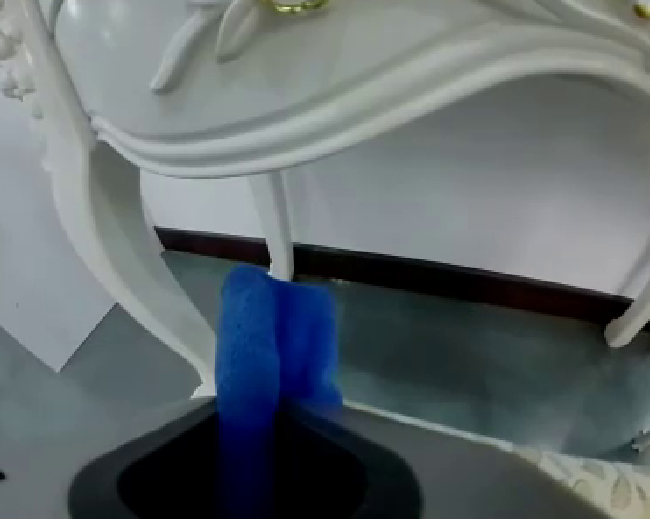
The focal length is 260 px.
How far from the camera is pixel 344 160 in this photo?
0.542m

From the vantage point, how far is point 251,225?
2.354 feet

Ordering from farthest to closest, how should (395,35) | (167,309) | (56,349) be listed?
(56,349) → (167,309) → (395,35)

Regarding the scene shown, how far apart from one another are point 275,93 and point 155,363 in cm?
69.8

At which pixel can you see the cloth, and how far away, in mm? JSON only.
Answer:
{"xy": [270, 337], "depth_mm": 101}

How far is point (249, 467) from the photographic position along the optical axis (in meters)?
0.080

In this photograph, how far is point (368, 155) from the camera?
0.525 metres

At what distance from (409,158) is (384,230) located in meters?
0.178

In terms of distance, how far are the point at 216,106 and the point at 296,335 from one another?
0.097m

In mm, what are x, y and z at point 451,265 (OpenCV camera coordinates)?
(305, 14, 646)

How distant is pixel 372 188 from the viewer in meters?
0.573

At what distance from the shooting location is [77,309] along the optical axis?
1.798 feet

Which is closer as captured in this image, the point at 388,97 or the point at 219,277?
the point at 388,97

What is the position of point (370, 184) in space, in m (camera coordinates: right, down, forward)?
(0.099, -0.156, 0.567)

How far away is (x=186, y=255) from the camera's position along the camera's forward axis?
2.775ft

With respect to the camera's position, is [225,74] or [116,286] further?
[116,286]

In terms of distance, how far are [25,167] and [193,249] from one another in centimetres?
57.8

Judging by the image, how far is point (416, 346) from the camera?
2.032 feet
